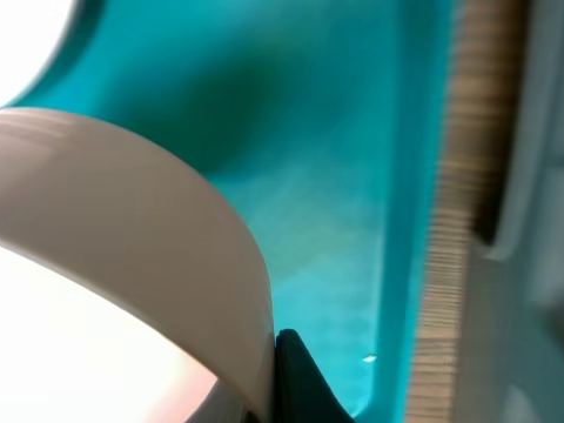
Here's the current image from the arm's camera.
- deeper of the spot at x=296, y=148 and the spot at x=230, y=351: The spot at x=296, y=148.
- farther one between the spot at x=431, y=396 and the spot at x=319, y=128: The spot at x=431, y=396.
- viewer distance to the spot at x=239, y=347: 67 mm.
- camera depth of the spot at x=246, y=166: 170 mm.
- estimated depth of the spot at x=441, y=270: 182 mm.
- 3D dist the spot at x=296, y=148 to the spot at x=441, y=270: 90 mm.
